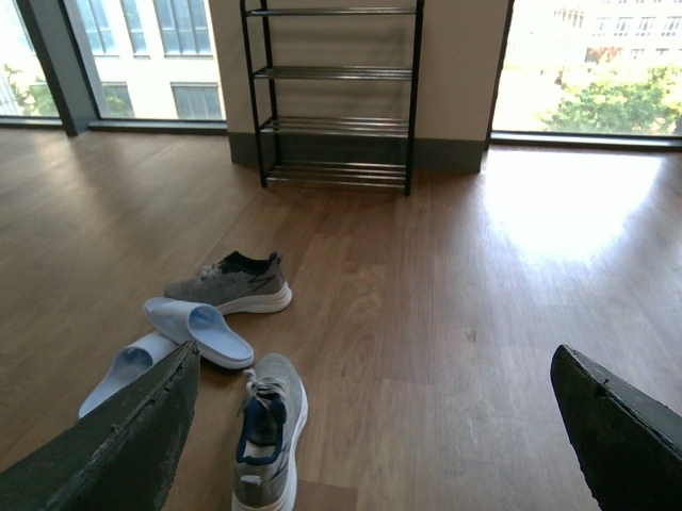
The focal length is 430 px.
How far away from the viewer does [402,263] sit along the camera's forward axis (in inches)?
41.32

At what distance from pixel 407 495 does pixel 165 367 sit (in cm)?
58.7

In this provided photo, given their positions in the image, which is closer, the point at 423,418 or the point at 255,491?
the point at 255,491

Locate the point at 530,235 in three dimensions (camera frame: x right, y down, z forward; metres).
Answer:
(0.526, -0.069, 1.176)

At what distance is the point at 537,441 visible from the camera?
638mm

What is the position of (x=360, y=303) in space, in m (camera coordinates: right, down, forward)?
(0.042, 0.093, 0.913)

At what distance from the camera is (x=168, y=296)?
2.713 feet

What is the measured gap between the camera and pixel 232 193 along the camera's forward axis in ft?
4.619

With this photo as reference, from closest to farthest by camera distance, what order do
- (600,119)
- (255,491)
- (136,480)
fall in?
(136,480) → (255,491) → (600,119)

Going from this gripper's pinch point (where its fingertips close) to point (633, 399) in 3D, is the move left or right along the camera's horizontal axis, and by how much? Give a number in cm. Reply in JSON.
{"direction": "right", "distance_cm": 4.7}

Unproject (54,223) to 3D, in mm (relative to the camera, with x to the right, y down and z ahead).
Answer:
(-835, -110, 1226)

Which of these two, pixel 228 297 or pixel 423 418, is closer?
pixel 423 418

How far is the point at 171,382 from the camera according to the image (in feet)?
0.273

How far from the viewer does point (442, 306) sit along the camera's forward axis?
2.968 feet

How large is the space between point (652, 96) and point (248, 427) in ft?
6.511

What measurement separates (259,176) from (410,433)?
44.48 inches

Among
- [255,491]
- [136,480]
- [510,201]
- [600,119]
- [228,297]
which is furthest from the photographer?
[600,119]

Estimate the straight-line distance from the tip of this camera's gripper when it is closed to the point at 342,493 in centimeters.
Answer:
56.2

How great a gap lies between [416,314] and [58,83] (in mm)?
1880

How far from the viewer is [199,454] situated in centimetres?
61.9

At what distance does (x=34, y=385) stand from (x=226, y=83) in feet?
3.592

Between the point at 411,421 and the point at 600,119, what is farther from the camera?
the point at 600,119

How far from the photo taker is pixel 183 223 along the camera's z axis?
4.035 feet

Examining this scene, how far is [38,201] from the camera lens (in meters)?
1.353

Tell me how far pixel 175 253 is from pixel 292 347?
473 millimetres

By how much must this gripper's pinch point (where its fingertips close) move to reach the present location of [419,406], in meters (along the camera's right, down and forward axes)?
(0.120, 0.216, 0.592)

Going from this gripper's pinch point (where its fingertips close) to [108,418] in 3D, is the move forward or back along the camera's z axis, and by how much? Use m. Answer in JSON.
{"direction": "back", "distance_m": 0.029}
